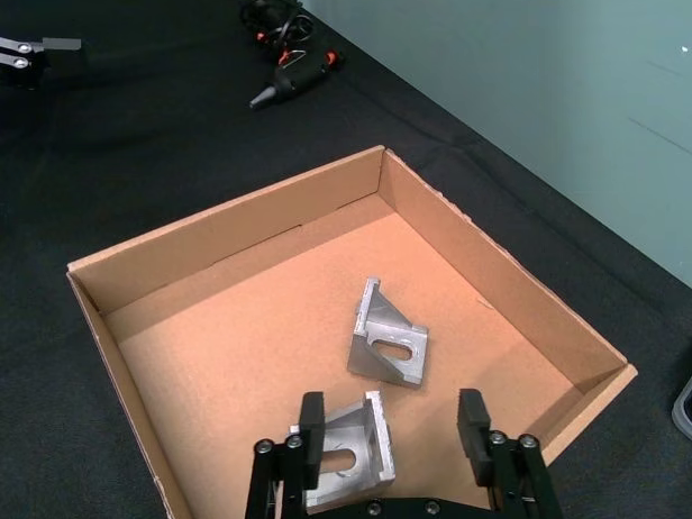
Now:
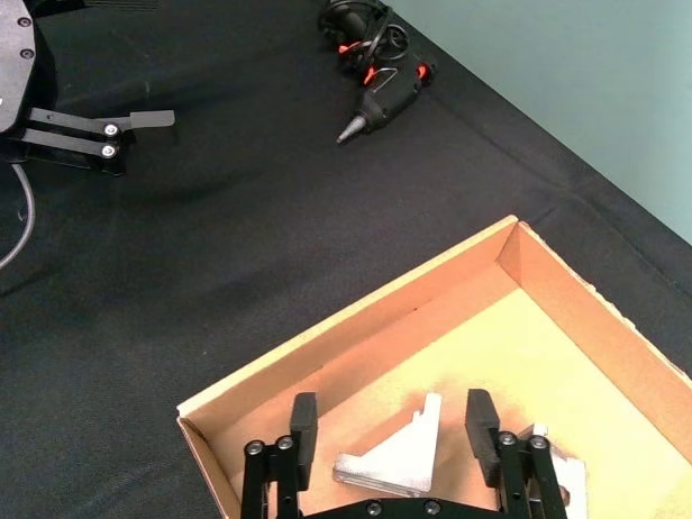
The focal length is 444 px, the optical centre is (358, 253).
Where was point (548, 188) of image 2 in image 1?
[432, 143]
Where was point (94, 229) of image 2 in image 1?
[25, 166]
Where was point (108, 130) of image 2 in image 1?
[22, 49]
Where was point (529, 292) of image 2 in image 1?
[402, 214]
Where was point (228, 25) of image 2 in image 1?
[168, 25]
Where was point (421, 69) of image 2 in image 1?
[331, 55]
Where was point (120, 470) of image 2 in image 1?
[21, 336]
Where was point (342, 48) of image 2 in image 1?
[259, 36]
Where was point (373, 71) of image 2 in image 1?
[286, 54]
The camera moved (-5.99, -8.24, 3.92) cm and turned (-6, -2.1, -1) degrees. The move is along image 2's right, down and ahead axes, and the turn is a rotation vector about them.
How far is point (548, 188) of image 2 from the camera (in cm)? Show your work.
Match in image 1: (432, 143)
Lens distortion: small
Corrected for the turn = (432, 143) rotated by (6, 2.1, 1) degrees = (454, 93)
Parallax in y = 93 - 188 = -95 px
Pixels from centre = 93 - 253 = -160 px
Depth = (focal length * move down - pixels from centre * move ahead) / parallax = (444 * (-8.24) - (-160) * 3.92) / (-95) = (-3658.56 - (-627.2)) / (-95) = -3031.36 / (-95) = 31.9 cm
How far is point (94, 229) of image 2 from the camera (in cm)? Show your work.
Match in image 1: (25, 166)
Lens distortion: small
Corrected for the turn = (25, 166) rotated by (6, 2.1, 1) degrees = (43, 114)
Parallax in y = 114 - 229 = -115 px
Pixels from centre = 114 - 253 = -139 px
Depth = (focal length * move down - pixels from centre * move ahead) / parallax = (444 * (-8.24) - (-139) * 3.92) / (-115) = (-3658.56 - (-544.88)) / (-115) = -3113.68 / (-115) = 27.1 cm
